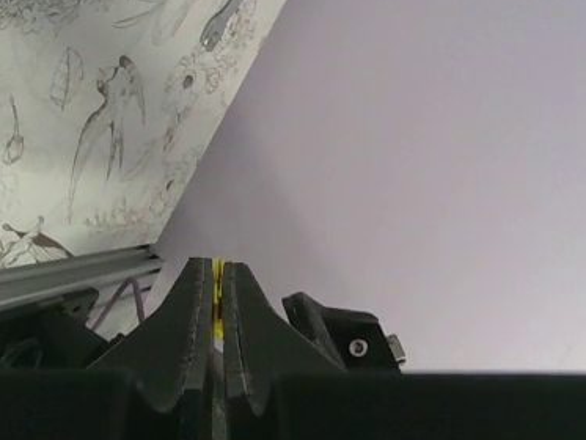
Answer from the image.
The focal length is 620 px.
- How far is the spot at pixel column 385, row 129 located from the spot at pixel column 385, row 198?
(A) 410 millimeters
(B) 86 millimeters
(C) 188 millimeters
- B
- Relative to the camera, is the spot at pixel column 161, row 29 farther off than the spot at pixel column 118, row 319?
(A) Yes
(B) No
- B
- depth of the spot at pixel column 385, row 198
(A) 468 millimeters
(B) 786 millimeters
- B
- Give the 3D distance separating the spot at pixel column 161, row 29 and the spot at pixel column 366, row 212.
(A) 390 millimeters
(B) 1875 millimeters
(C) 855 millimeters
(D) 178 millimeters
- A
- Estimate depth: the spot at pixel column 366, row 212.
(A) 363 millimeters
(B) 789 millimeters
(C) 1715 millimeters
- B
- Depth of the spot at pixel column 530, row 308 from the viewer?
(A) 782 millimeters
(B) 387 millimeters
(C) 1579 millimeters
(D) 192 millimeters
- A
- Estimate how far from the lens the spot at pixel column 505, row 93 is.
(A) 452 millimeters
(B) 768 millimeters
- B
